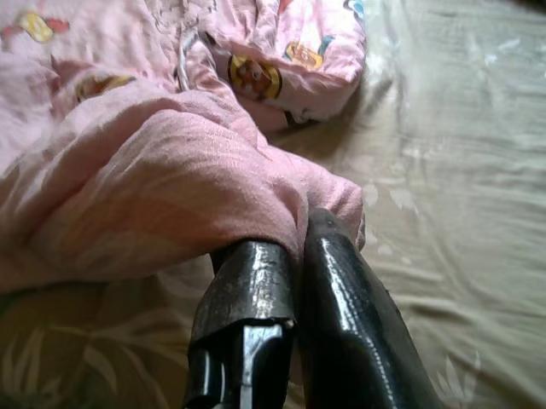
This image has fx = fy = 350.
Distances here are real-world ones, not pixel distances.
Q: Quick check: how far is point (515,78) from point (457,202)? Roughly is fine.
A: 14 in.
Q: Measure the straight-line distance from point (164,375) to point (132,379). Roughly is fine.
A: 1 in.
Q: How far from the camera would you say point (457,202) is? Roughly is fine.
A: 17 in.
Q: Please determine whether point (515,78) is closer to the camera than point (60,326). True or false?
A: False.
